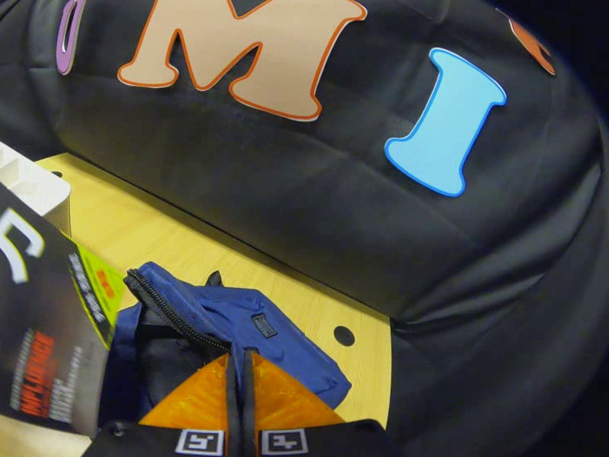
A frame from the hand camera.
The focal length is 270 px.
- foreground pick, the bookshelf at pixel (30, 179) vs the table at pixel (142, 233): bookshelf
- nearest to cam (the spot at pixel (137, 340)|the spot at pixel (293, 74)): spot at pixel (137, 340)
- camera-to-spot at pixel (426, 279) distance (centimetres): 46.5
